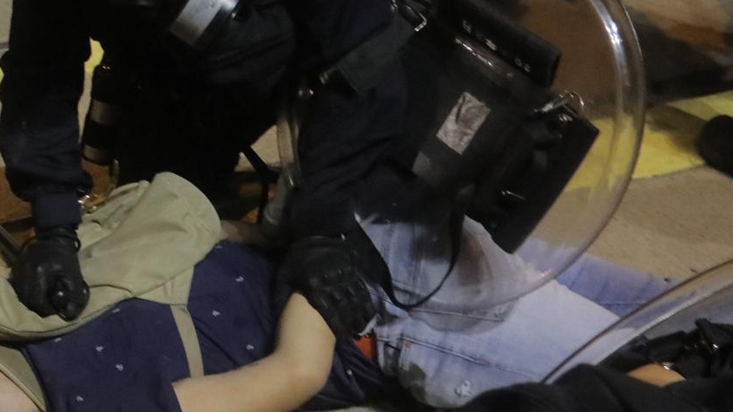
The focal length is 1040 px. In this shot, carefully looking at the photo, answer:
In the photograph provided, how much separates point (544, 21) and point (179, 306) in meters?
0.64

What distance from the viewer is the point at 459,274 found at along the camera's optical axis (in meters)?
1.45

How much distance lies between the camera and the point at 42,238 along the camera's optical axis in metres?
1.40

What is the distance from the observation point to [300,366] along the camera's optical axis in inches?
51.3

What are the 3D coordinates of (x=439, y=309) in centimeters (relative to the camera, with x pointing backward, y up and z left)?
(-141, -14, -10)

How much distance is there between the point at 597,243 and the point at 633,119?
0.35m

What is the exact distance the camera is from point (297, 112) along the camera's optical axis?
1.46 meters

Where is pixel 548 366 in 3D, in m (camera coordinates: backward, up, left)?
(-1.32, -0.21, -0.23)

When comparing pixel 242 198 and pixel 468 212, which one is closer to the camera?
pixel 468 212

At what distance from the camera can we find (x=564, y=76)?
4.66 ft

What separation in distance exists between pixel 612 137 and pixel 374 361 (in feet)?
1.48

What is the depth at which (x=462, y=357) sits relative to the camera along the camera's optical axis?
1.35 m

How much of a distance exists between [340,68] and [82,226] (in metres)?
0.45

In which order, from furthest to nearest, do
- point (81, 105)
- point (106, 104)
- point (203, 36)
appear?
point (81, 105), point (106, 104), point (203, 36)

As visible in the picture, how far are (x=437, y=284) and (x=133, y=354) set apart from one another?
0.42 metres

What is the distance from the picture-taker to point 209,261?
141cm

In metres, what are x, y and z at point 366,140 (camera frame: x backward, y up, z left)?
(-1.39, 0.09, 0.00)

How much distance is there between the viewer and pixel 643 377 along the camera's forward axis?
0.95 m

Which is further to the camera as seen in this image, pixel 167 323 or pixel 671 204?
pixel 671 204

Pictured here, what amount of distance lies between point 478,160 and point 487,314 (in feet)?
0.69

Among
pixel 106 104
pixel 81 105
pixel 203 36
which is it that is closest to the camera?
pixel 203 36

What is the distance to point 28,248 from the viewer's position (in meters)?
1.39
